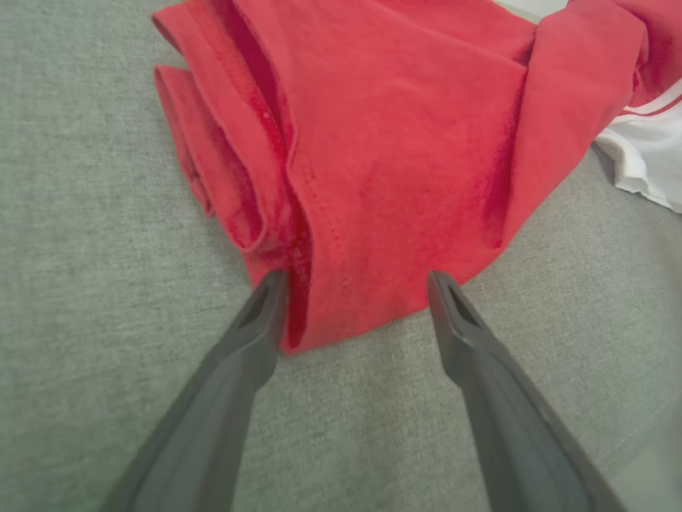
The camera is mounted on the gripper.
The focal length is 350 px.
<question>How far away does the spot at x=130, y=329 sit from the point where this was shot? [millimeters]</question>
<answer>Around 87 millimeters</answer>
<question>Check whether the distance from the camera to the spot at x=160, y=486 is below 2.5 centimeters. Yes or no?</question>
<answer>No</answer>
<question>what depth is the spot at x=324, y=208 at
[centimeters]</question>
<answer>Around 10.6 centimeters</answer>
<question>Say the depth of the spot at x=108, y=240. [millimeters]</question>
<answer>Around 95 millimeters</answer>
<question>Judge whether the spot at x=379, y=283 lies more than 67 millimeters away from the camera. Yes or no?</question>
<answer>Yes</answer>
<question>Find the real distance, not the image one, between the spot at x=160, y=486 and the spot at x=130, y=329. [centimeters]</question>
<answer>Around 4.7 centimeters</answer>
